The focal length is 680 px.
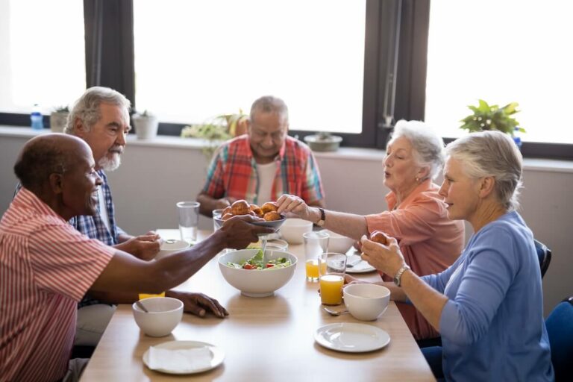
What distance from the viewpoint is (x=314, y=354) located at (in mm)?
1828

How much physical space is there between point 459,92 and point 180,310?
2.56m

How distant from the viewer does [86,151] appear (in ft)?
6.27

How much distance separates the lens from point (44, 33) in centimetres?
451

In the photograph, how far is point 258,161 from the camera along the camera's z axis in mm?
3672

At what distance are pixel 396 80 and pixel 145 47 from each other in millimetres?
1623

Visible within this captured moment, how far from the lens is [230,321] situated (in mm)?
2045

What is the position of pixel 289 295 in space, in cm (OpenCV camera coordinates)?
(1, 35, 229)

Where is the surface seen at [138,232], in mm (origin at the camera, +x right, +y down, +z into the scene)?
(-932, 261, 4289)

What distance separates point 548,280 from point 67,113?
303 cm

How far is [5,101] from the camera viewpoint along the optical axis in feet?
15.4

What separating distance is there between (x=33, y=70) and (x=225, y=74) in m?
1.35

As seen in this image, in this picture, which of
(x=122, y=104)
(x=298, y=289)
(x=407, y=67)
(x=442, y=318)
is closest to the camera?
(x=442, y=318)

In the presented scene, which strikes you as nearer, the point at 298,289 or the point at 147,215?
the point at 298,289

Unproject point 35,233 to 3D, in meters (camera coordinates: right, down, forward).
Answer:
(-0.65, 0.11, 1.75)

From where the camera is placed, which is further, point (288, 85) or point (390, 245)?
point (288, 85)

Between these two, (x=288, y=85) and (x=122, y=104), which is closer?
(x=122, y=104)

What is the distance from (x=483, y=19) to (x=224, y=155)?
1639 mm

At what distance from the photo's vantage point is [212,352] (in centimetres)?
180

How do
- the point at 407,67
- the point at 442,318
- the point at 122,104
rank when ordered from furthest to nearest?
the point at 407,67
the point at 122,104
the point at 442,318

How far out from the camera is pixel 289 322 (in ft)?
6.70

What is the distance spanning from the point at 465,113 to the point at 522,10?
63cm

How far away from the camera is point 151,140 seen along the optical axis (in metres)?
4.24
